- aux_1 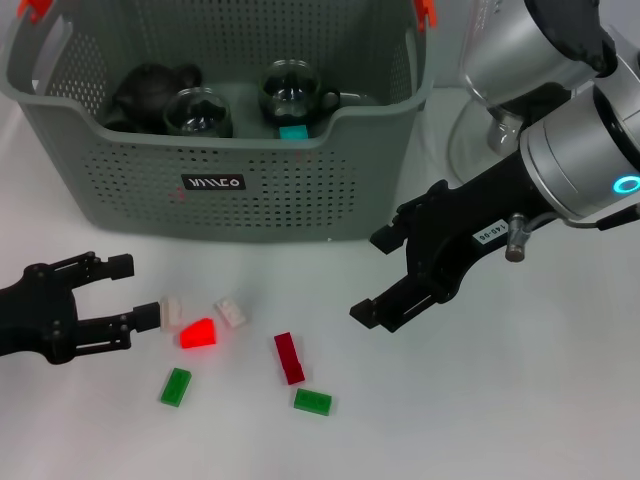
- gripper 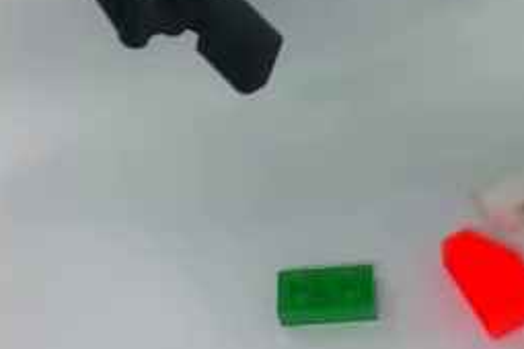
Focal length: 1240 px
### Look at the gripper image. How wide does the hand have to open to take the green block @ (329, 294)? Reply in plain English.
The green block @ (329, 294) is approximately 1.8 cm in width.

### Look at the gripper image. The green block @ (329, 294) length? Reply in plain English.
Lengthwise, the green block @ (329, 294) comes in at around 3.1 cm.

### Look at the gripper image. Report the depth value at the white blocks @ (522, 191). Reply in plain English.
The depth of the white blocks @ (522, 191) is 40.6 cm.

